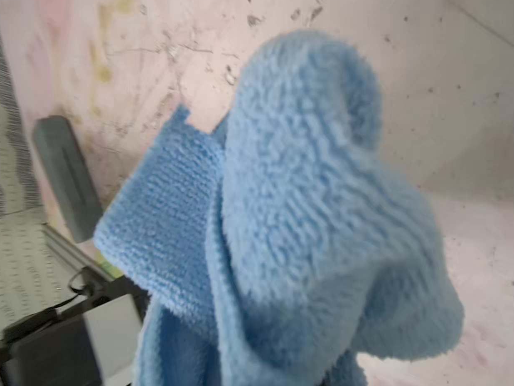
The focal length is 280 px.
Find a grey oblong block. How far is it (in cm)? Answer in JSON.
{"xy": [64, 176], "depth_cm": 37.6}
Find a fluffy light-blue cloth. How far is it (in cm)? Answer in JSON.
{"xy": [306, 206], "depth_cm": 5.6}
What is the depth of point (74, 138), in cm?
39.2
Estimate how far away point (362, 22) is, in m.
0.142
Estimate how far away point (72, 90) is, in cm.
36.5
